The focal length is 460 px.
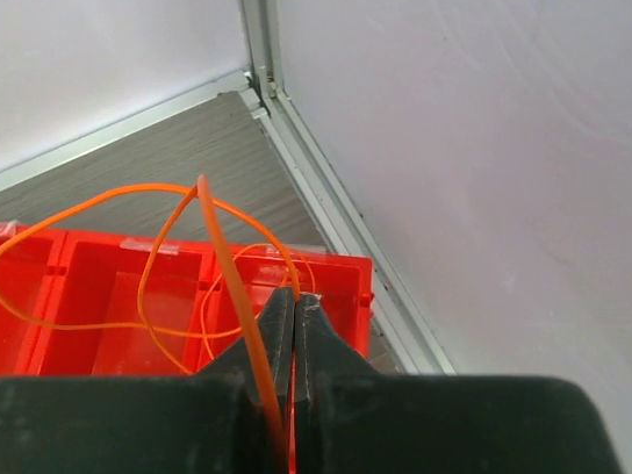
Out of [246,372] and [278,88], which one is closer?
[246,372]

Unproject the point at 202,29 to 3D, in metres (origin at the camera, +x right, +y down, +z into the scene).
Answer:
(-0.113, -0.206, 0.453)

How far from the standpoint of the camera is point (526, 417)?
0.03m

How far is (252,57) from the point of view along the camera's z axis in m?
0.50

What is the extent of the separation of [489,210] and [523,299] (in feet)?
0.19

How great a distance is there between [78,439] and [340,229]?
0.46 metres

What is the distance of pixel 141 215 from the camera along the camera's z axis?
442 millimetres

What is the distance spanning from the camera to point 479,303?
0.33 meters

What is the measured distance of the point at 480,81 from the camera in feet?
0.74

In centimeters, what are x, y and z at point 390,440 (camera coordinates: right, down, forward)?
(0.5, 1.4, 3.1)

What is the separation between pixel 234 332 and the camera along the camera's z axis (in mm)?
367

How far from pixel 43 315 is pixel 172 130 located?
0.23m

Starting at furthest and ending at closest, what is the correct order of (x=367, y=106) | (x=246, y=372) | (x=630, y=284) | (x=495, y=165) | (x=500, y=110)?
(x=367, y=106)
(x=495, y=165)
(x=500, y=110)
(x=630, y=284)
(x=246, y=372)

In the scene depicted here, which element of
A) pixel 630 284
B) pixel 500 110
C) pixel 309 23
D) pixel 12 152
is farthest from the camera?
pixel 12 152

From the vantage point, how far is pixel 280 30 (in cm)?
44.9

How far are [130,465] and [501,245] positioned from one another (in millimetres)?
271

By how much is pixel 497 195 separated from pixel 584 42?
9.9cm

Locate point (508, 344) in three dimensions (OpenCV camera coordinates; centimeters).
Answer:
(13.4, 7.5, 31.7)

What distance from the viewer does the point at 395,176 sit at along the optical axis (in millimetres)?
366

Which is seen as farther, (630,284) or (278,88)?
(278,88)

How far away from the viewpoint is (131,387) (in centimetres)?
3.3

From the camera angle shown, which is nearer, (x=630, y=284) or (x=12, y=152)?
(x=630, y=284)

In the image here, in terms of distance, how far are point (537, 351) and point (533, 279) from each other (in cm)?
5.9
